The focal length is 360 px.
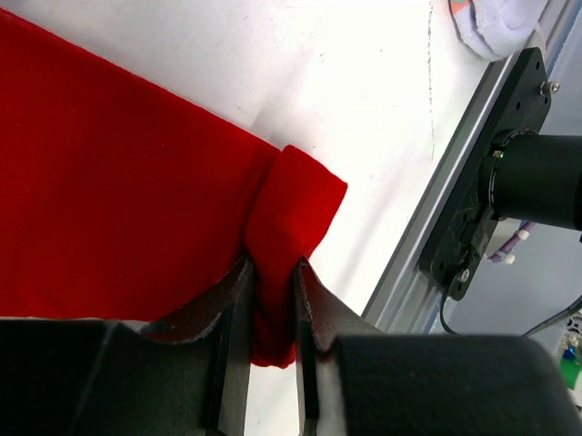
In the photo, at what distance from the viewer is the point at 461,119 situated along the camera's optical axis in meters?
0.247

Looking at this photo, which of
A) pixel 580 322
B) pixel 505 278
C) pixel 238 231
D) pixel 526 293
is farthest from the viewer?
pixel 580 322

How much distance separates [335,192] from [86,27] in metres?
0.099

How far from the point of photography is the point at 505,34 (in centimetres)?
21.4

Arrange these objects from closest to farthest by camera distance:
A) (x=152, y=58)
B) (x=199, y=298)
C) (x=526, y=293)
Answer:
1. (x=199, y=298)
2. (x=152, y=58)
3. (x=526, y=293)

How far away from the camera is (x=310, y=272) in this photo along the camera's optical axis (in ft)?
0.398

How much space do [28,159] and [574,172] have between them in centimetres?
27.5

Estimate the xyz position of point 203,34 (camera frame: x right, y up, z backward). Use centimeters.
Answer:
(-3.1, 6.7, -12.7)

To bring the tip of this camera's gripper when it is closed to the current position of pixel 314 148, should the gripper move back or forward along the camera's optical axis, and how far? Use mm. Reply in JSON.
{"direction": "forward", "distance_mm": 21}

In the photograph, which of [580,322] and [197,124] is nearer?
[197,124]

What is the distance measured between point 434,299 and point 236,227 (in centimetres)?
19.4

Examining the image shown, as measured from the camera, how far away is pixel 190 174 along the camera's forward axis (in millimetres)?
129

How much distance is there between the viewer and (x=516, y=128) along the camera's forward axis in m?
0.276

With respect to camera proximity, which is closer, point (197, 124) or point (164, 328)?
point (164, 328)

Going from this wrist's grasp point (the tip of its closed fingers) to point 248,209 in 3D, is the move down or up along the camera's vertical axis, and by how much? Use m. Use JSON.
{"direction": "up", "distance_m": 0.022}

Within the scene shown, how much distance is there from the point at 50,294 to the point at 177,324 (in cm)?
6.2

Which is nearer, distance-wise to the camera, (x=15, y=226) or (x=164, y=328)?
(x=164, y=328)

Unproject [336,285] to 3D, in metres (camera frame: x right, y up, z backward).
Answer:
(0.026, -0.037, -0.200)

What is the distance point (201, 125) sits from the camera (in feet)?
0.421

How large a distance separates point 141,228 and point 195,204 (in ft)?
0.067

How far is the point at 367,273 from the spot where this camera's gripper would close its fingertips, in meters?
0.087

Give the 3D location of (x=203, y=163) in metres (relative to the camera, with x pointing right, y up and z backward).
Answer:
(-0.032, 0.021, -0.131)

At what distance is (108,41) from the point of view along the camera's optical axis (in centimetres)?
11.0

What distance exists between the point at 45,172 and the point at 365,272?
0.168 meters

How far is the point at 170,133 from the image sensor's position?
12.2 cm

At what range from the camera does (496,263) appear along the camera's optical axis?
0.328m

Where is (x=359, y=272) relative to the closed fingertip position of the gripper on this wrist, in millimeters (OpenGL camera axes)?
(47, -14, -62)
